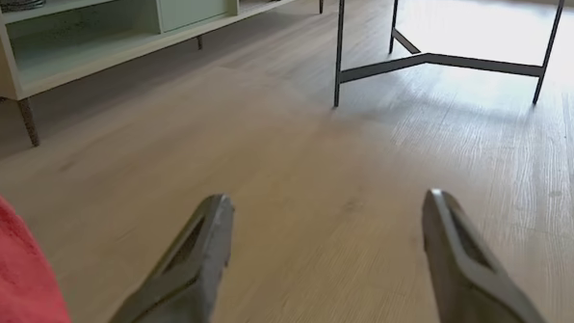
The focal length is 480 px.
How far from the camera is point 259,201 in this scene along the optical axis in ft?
3.56

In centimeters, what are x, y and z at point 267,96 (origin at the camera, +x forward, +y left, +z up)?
(162.3, 6.6, 21.8)

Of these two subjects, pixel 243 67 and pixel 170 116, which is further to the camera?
pixel 243 67

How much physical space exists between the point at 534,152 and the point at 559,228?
13.77 inches

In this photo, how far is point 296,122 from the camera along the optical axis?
1.44m

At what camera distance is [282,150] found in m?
1.29

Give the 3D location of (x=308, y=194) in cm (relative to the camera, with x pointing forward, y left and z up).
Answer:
(110.0, -5.0, -7.4)

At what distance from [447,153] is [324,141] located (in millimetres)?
334

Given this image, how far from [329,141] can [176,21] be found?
0.74 meters

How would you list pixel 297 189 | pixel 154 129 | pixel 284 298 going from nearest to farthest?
pixel 284 298
pixel 297 189
pixel 154 129

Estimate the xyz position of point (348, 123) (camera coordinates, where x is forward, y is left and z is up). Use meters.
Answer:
(1.431, -0.184, 0.112)

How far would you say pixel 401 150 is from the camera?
1.28m

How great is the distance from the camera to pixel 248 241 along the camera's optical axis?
3.149 ft

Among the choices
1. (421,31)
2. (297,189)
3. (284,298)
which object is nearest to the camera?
(284,298)

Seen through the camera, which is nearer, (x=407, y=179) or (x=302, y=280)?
(x=302, y=280)

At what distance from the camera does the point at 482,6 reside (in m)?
2.97

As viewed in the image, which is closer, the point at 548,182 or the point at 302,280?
the point at 302,280

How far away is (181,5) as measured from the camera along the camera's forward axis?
1.66m

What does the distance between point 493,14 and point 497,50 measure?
765 millimetres

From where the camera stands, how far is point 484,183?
1132 millimetres

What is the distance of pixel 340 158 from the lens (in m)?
1.25

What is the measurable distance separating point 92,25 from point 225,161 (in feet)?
2.80

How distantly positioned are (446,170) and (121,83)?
117.8 centimetres
